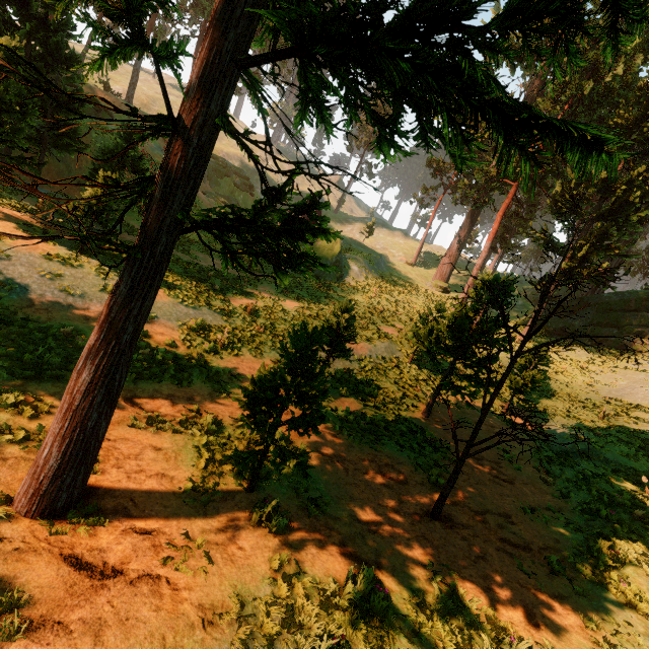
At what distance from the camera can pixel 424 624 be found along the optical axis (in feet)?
15.9

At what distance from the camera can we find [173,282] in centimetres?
1590

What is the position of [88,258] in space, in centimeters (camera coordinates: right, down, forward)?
(-993, -280, 1367)

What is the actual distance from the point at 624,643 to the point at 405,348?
14.3m

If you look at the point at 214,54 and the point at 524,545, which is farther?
the point at 524,545

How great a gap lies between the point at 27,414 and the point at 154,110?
68256 mm

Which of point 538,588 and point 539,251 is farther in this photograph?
point 539,251

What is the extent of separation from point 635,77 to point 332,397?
35296 millimetres

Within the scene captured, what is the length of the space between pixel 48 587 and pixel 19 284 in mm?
10558

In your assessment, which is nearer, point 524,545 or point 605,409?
point 524,545

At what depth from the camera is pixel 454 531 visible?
7445mm

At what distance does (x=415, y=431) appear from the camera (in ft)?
37.4

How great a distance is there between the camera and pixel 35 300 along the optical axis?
10445 mm

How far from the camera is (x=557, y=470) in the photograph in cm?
1180

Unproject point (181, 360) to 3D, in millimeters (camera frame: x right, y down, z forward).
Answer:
(-4857, 1219, 10984)

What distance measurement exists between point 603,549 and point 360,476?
230 inches

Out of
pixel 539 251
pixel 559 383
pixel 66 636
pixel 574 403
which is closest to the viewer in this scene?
pixel 66 636

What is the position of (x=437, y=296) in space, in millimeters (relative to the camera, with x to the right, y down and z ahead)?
(12141, -2994, 34844)

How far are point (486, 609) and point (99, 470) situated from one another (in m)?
7.17

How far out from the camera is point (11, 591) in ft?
11.0

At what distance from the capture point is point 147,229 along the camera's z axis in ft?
13.4

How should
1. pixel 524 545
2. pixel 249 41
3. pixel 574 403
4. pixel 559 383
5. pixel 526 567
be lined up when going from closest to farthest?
pixel 249 41 < pixel 526 567 < pixel 524 545 < pixel 574 403 < pixel 559 383

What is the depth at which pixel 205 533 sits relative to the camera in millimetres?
5320
